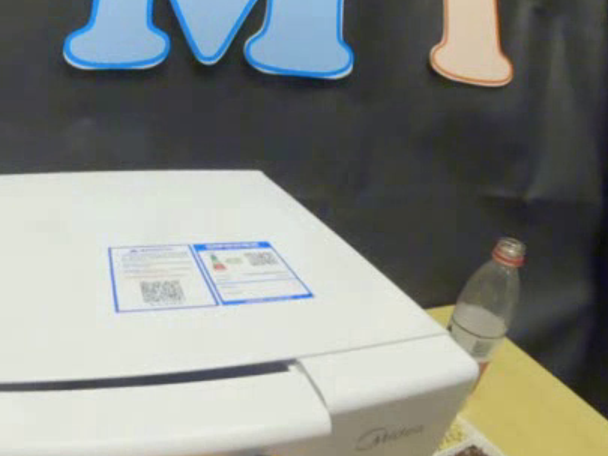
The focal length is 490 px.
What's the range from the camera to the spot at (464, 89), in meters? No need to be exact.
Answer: 0.70 meters
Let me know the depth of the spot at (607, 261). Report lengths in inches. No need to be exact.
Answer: 33 inches
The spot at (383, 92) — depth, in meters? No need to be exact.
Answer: 0.65 meters
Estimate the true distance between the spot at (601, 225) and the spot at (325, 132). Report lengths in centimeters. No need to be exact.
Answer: 62 centimeters
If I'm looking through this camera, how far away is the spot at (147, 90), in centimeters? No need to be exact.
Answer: 52 centimeters
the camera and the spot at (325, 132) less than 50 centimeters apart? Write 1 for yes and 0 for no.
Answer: 0
